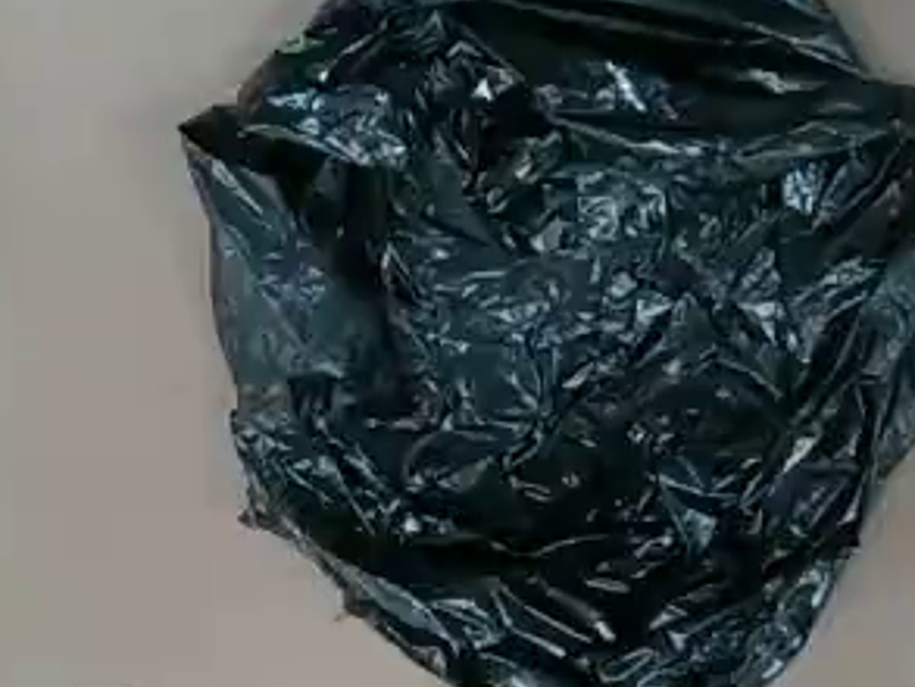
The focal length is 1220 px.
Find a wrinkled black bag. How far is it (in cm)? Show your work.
Location: (601, 276)
Endpoints: (307, 32), (854, 544)
Apparent span = √((854 - 307)² + (544 - 32)²) = 749 px
Actual span ≈ 32.2 cm
Distance from the camera = focal length × actual span / apparent span = 1220 × 32.2 / 749 = 52.4 cm
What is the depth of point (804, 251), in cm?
53.0
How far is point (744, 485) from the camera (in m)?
0.57
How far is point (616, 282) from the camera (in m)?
0.54
